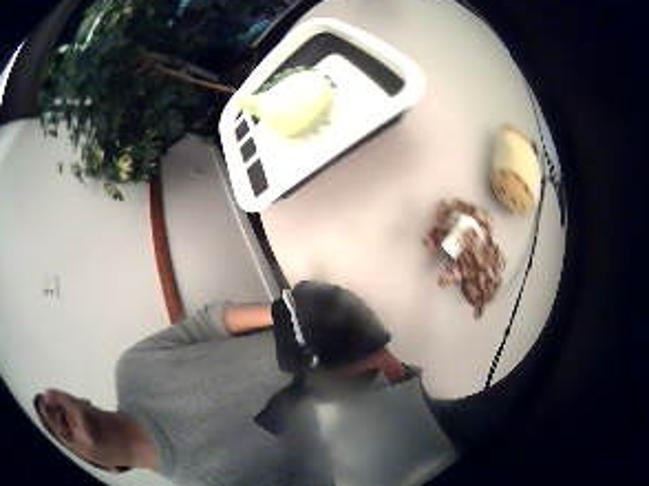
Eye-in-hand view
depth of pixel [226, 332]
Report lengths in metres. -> 0.36 m.
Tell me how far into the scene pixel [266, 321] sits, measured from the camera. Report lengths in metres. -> 0.36 m.
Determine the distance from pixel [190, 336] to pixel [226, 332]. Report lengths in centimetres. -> 9 cm or so.
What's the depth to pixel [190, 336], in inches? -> Looks like 12 in.
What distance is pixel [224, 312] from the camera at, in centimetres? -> Somewhere near 36 cm.
